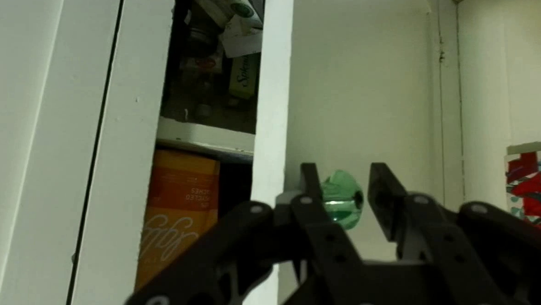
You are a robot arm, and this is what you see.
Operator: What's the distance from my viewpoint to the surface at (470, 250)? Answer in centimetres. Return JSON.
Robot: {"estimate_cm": 9.0}
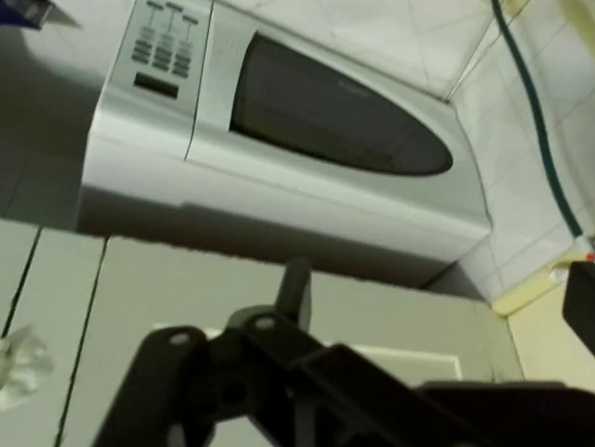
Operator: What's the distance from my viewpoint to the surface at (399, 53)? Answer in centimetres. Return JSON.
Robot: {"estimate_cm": 65.7}
